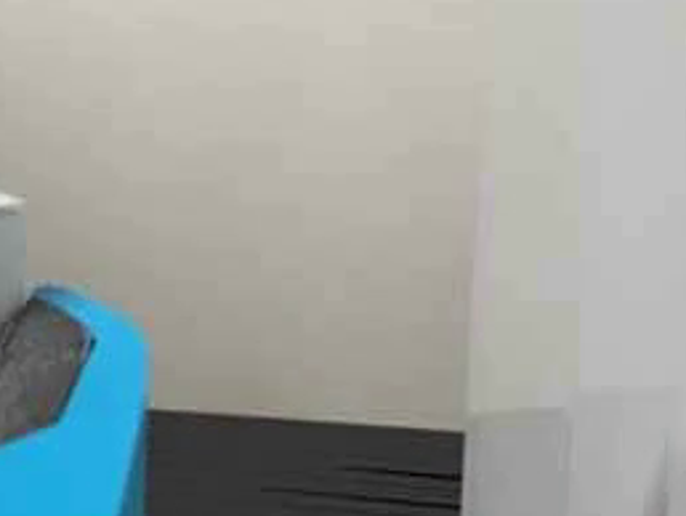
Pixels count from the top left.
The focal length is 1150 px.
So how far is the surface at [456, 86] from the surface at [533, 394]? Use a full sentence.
The Euclidean distance from the surface at [456, 86] to the surface at [533, 394] measures 36.3 cm.
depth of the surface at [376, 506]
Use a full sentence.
The photo places the surface at [376, 506] at a depth of 64.6 cm.
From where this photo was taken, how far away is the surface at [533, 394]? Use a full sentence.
The surface at [533, 394] sits 43.4 cm from the camera.
